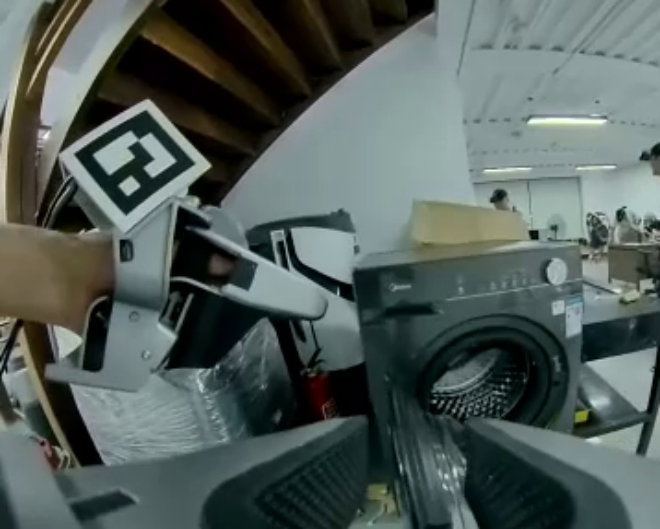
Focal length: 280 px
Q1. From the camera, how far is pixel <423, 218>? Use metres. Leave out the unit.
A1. 1.181

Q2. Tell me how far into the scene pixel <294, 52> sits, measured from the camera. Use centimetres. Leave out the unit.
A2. 148.3

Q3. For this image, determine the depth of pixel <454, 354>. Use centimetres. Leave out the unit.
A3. 57.2

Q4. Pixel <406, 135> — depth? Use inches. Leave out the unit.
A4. 68.3

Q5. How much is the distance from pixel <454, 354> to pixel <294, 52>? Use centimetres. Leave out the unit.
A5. 178.9

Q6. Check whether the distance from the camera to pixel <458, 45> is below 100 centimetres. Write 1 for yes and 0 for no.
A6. 0

